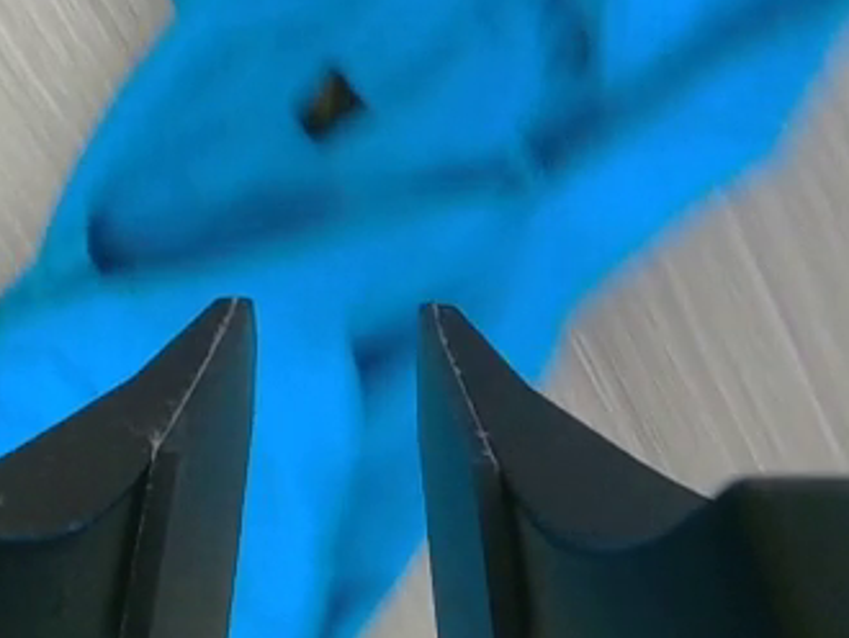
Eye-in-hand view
> How far should you strafe to line up with the cloth at (443, 75), in mm? Return JSON. Positive means left.
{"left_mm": -28}
> How far is the cloth at (443, 75) beyond where the jaws currently end, along the gripper axis, in mm? Return JSON.
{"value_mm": 121}
